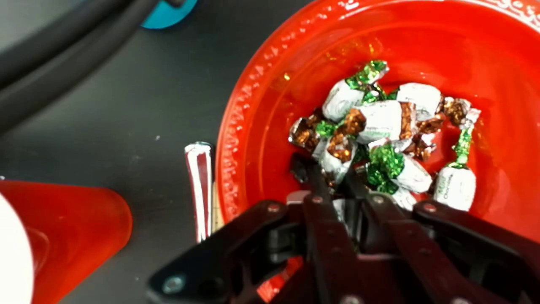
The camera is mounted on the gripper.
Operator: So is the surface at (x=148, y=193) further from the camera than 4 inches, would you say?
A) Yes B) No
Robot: A
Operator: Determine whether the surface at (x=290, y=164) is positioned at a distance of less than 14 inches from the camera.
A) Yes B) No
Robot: A
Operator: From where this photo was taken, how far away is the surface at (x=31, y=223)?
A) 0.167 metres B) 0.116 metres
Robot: B
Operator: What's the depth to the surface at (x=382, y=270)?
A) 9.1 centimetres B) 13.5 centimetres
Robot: A
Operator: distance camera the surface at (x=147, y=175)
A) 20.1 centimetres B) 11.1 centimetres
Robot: A
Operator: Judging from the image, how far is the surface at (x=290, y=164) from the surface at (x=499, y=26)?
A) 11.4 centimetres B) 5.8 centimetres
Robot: A
